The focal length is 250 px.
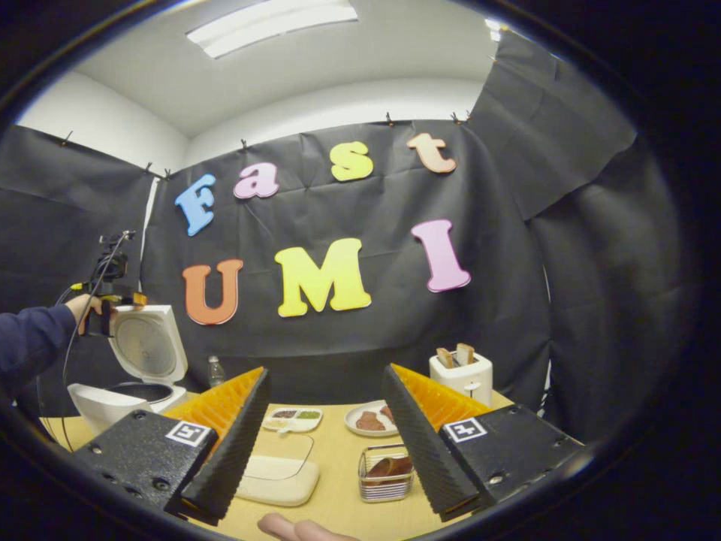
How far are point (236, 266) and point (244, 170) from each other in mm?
566

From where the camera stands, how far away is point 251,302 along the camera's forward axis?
34.10 inches

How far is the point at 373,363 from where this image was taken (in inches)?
30.93

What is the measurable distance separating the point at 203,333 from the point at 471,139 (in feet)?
5.412

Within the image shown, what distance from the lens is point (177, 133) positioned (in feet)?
5.130

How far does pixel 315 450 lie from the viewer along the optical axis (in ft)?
1.236

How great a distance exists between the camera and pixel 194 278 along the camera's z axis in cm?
89.1

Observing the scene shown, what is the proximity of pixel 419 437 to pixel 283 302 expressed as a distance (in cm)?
84.7

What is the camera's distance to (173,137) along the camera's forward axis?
1513mm

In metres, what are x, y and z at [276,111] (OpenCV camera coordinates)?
(-0.657, -1.596, 1.612)

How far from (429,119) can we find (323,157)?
0.733 metres

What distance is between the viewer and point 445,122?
41.87 inches

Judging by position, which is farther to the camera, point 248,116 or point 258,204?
point 248,116

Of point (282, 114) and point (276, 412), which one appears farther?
point (282, 114)

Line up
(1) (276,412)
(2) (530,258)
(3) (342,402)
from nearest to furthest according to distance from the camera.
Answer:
(1) (276,412)
(3) (342,402)
(2) (530,258)

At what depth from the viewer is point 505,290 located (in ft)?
2.724

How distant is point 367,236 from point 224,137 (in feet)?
6.128

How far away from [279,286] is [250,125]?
1.787 metres

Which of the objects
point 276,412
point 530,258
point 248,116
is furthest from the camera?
point 248,116

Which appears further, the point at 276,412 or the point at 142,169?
the point at 142,169

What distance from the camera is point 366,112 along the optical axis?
143.8 cm

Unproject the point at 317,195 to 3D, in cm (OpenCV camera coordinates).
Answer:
(-17.4, -36.0, 97.7)

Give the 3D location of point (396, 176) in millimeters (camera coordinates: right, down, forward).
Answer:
(167, -457, 983)
